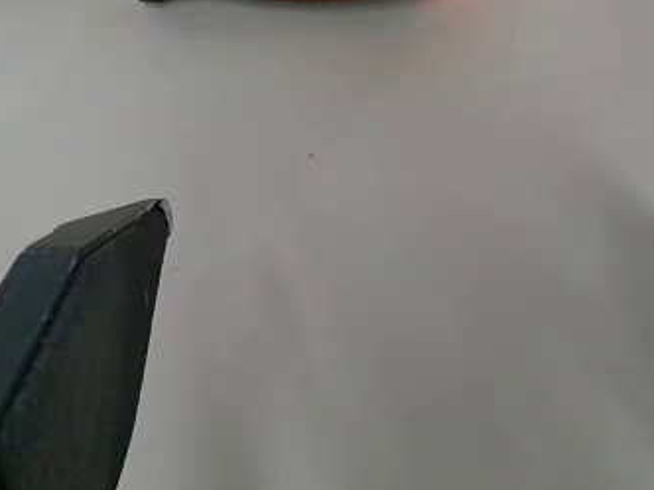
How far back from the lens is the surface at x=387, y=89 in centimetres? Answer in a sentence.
It's roughly 16.0 cm from the lens.
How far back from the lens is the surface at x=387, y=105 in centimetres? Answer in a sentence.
It's roughly 15.8 cm from the lens.
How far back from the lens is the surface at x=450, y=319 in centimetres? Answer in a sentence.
It's roughly 13.4 cm from the lens.
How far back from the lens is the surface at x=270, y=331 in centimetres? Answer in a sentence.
It's roughly 14.2 cm from the lens.
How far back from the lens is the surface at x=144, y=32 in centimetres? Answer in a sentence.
It's roughly 18.8 cm from the lens.
